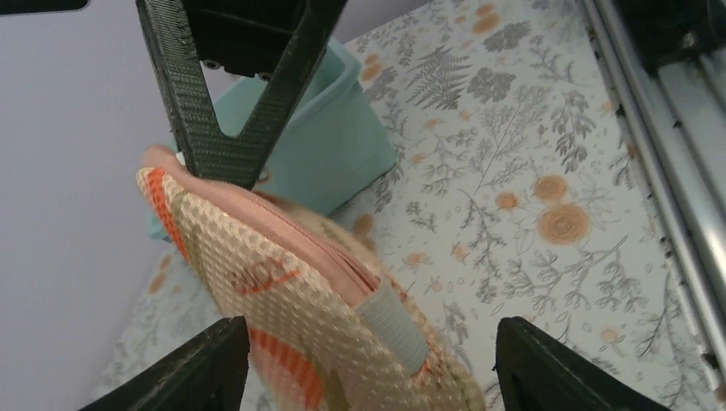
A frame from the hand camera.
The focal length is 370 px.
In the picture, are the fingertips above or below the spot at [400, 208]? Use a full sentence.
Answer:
In the picture, the fingertips are below the spot at [400, 208].
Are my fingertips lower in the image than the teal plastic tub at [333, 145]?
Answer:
Yes.
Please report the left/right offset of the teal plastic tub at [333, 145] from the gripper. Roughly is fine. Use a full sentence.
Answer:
The lateral move that lines the hand up with the teal plastic tub at [333, 145] is 4 centimeters left.
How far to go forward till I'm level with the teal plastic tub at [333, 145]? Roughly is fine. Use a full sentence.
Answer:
Along the tool axis, the teal plastic tub at [333, 145] sits beyond the tool tip by 31 centimeters.
